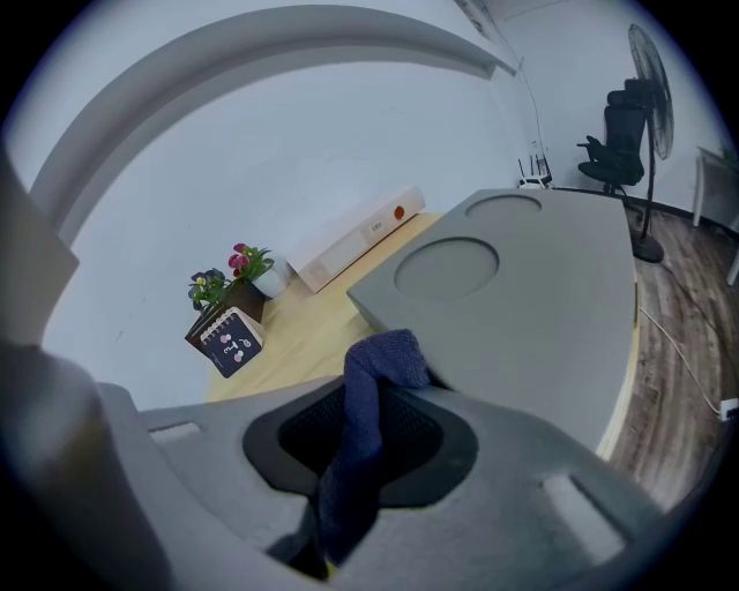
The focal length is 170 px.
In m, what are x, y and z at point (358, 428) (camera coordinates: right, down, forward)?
(-0.004, 0.081, 0.088)

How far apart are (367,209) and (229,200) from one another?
0.372 meters

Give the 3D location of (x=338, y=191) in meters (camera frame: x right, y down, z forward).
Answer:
(-0.085, -0.315, 0.497)

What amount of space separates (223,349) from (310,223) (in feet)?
1.305

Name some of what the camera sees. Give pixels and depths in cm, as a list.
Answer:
- box (520, 300): 7.4 cm
- cloth (388, 359): 9.6 cm

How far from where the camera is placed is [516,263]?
0.091 metres

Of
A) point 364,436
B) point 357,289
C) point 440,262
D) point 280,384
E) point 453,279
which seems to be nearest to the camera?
point 364,436

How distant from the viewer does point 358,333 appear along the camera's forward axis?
0.619 ft

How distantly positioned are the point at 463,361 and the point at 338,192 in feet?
1.851

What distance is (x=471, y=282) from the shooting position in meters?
0.102

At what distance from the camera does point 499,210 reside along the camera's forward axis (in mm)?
146

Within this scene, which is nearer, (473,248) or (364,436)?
(364,436)

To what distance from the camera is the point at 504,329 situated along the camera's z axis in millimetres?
70

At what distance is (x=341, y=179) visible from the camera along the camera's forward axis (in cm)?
48.8

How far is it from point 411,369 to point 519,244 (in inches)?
4.63

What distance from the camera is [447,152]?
0.651 metres

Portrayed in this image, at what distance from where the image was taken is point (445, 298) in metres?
0.103

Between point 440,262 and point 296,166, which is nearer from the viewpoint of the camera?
point 440,262
